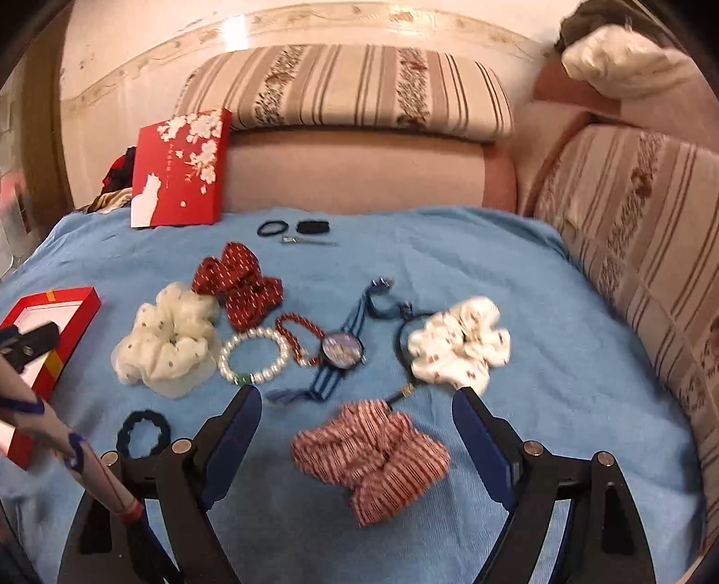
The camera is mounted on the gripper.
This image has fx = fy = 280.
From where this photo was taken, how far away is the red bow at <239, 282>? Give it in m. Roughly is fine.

0.26 metres

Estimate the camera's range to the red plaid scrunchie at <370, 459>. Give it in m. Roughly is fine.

0.15 metres

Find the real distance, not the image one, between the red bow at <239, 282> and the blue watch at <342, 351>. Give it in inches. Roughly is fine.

5 inches

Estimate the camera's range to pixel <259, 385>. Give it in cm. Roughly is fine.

22 centimetres

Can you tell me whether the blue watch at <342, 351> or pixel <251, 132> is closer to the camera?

The blue watch at <342, 351>

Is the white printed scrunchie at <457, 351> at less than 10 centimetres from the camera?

No

